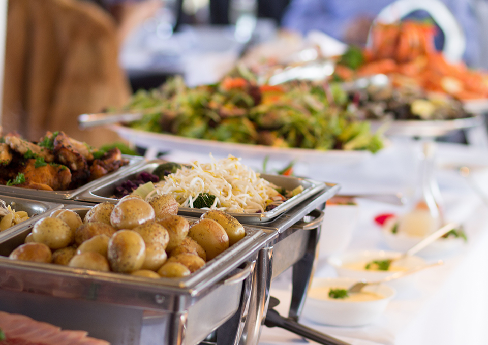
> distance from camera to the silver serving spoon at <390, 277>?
Looks like 113.0 centimeters.
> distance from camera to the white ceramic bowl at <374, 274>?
Looks like 116.6 centimeters.
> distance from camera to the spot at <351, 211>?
Looks like 121.1 centimeters.
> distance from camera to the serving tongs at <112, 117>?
Looks like 146.1 centimeters.
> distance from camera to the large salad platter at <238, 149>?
Looks like 138.9 centimeters.
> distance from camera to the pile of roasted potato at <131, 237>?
Looks like 77.8 centimeters.
